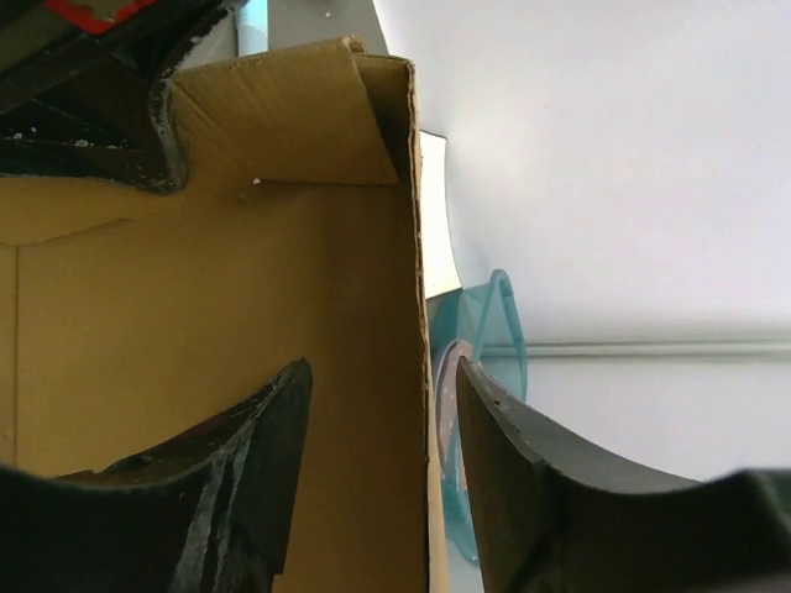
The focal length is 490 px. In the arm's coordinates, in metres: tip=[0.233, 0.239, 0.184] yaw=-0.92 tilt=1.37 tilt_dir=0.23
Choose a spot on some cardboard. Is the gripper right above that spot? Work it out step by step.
Cardboard: pixel (152, 308)
Going straight down, the gripper lands at: (198, 374)
Offset right in the picture ≈ -0.009 m
Offset up in the picture ≈ 0.026 m
Picture right, in the arm's axes = (cos(yaw), sin(yaw)) = (cos(-0.92), sin(-0.92)) = (0.606, -0.796)
Picture up, in the arm's axes = (-sin(yaw), cos(yaw)) = (0.796, 0.606)
Move = offset right × picture right + offset up × picture up = -0.009 × (0.606, -0.796) + 0.026 × (0.796, 0.606) = (0.015, 0.023) m
Goal = tip + move = (0.233, 0.239) + (0.015, 0.023) = (0.248, 0.262) m
Distance to move = √(0.015² + 0.023²) = 0.027 m
Lined up (within 0.02 m)? 0.027 ≥ 0.02, so no
